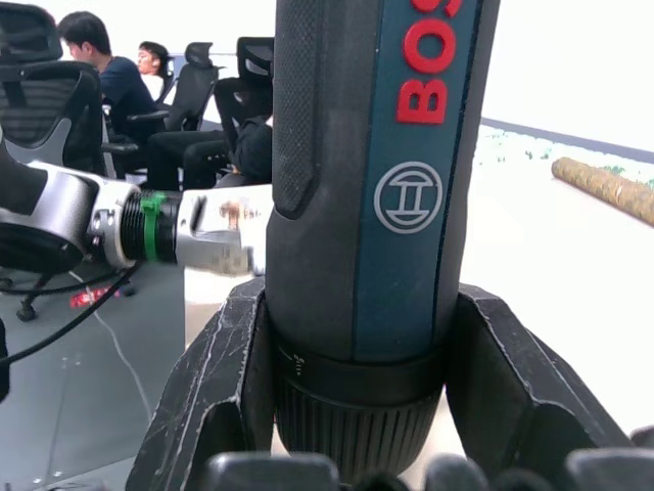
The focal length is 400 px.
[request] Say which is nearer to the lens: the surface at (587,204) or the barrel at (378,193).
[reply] The barrel at (378,193).
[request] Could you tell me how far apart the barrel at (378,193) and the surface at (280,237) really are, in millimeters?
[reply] About 19 mm apart.
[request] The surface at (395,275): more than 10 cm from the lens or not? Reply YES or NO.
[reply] NO.
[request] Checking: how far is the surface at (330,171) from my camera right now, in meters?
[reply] 0.061 m from the camera.
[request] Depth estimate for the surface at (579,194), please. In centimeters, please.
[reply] Estimated at 65.4 cm.
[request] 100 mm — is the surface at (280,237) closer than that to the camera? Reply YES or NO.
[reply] YES.
